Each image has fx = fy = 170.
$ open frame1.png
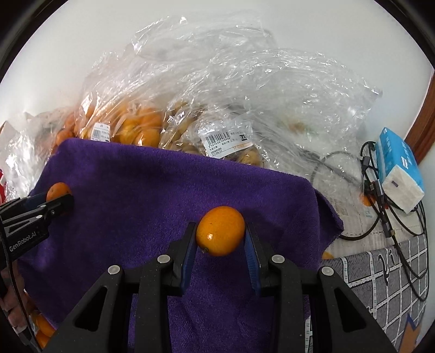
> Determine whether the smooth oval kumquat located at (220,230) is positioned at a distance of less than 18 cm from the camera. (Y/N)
Y.
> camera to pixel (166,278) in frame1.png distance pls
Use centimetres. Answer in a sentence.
From the lens, pixel (166,278) in frame1.png is about 6.5 cm away.
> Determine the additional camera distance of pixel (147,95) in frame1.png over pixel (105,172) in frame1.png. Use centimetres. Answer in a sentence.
The difference in camera distance, pixel (147,95) in frame1.png minus pixel (105,172) in frame1.png, is 2.8 cm.
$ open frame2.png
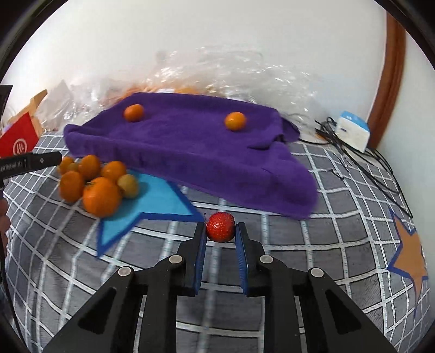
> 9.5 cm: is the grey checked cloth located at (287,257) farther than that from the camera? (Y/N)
Y.
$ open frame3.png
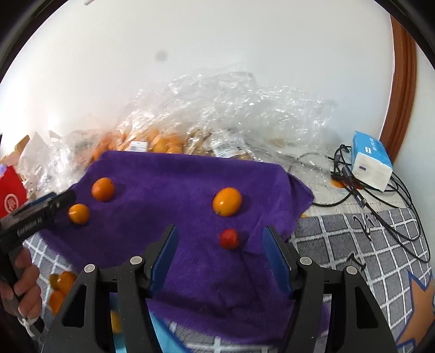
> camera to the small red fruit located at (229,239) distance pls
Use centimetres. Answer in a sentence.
The distance from the camera to the small red fruit located at (229,239) comes out to 16.1 cm.
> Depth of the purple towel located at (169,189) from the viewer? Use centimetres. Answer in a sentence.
The purple towel located at (169,189) appears at a camera distance of 24.2 cm.
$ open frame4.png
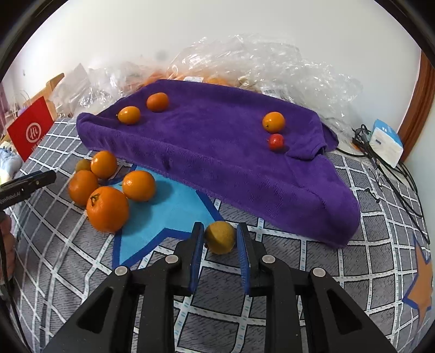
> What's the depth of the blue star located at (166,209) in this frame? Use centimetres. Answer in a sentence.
The blue star located at (166,209) lies at roughly 14.9 cm from the camera.
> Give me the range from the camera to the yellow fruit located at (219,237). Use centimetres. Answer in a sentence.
The estimated depth of the yellow fruit located at (219,237) from the camera is 10.6 cm.
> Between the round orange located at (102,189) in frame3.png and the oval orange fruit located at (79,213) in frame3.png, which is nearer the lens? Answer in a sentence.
Out of the oval orange fruit located at (79,213) in frame3.png and the round orange located at (102,189) in frame3.png, closest to the camera is the oval orange fruit.
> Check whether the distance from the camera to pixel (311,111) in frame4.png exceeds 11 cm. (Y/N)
Y.
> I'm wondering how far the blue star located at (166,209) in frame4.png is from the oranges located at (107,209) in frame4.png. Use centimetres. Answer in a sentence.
The vector from the oranges located at (107,209) in frame4.png to the blue star located at (166,209) in frame4.png has a length of 5.5 cm.
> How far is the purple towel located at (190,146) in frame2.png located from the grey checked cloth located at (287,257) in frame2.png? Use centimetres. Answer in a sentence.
The vector from the purple towel located at (190,146) in frame2.png to the grey checked cloth located at (287,257) in frame2.png has a length of 18.2 cm.
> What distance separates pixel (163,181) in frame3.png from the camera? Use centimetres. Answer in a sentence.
From the look of it, pixel (163,181) in frame3.png is 25.6 cm from the camera.
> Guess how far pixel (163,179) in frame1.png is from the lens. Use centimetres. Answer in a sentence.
Measured from the camera, pixel (163,179) in frame1.png is 16.0 cm away.
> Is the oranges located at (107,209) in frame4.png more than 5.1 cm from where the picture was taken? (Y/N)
Y.
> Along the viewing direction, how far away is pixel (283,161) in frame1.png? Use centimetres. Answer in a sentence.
Looking through the camera, pixel (283,161) in frame1.png is about 16.4 cm away.
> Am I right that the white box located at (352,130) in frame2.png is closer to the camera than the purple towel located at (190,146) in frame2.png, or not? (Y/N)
N.
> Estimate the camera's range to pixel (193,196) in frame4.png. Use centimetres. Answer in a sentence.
The camera is separated from pixel (193,196) in frame4.png by 16.0 cm.
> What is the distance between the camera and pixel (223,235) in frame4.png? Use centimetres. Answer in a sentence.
The estimated depth of pixel (223,235) in frame4.png from the camera is 10.6 cm.
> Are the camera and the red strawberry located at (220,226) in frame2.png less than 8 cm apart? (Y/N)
N.
